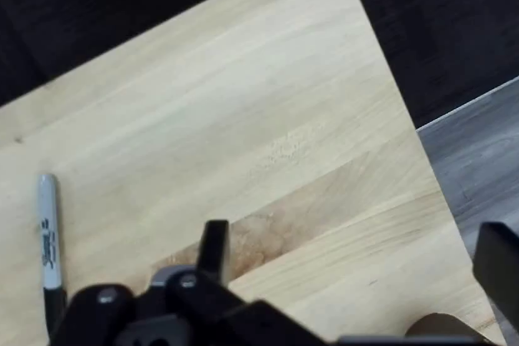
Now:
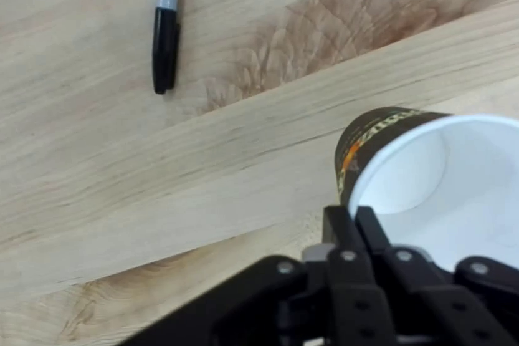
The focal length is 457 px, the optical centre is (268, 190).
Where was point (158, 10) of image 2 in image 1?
[45, 288]
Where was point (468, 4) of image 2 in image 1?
[284, 246]
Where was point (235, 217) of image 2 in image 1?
out of view
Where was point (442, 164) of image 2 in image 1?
out of view
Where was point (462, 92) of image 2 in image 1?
[293, 303]
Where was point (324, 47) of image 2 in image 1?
hidden
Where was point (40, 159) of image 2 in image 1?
out of view
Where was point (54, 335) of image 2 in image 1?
out of view
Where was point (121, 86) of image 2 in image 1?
[22, 343]
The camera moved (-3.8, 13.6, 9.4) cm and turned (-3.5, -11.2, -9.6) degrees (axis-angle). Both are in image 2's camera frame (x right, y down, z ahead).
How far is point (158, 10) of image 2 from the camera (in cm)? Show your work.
Match in image 1: (45, 288)
Lens distortion: small
With the camera's turn undone = (45, 288) rotated by (3.5, 11.2, 9.6) degrees = (139, 225)
Parallax in y = 225 - 10 = 215 px
Pixels from centre = 225 - 190 = 35 px
Depth = (focal length * move down - pixels from centre * move ahead) / parallax = (457 * 13.6 - 35 * 9.4) / 215 = (6215.2 - 329) / 215 = 5886.2 / 215 = 27.4 cm
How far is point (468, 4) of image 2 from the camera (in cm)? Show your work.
Match in image 1: (284, 246)
Lens distortion: small
With the camera's turn undone = (284, 246) rotated by (3.5, 11.2, 9.6) degrees = (367, 228)
Parallax in y = 228 - 4 = 224 px
Pixels from centre = 228 - 190 = 38 px
Depth = (focal length * move down - pixels from centre * move ahead) / parallax = (457 * 13.6 - 38 * 9.4) / 224 = (6215.2 - 357.2) / 224 = 5858 / 224 = 26.2 cm
